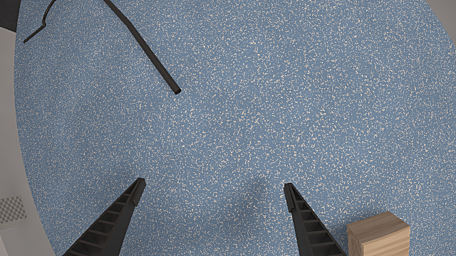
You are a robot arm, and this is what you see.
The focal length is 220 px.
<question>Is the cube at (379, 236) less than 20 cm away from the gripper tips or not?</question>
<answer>yes</answer>
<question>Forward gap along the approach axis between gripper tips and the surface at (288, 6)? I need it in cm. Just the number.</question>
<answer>10.1</answer>
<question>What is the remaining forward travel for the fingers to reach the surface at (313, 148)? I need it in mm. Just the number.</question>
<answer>32</answer>
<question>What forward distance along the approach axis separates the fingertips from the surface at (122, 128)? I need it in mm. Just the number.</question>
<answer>73</answer>
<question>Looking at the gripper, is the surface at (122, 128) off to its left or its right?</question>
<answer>left</answer>
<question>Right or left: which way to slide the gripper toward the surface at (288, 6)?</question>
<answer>right</answer>
